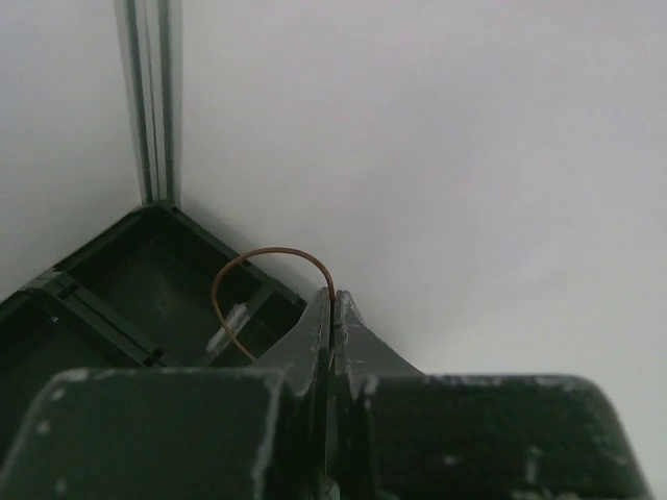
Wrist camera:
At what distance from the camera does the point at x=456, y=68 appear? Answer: 21.2 cm.
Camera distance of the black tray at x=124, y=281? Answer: 41.9 cm.
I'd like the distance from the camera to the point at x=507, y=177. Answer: 23.6 cm.
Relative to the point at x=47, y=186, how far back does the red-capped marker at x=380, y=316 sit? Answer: No red-capped marker visible.
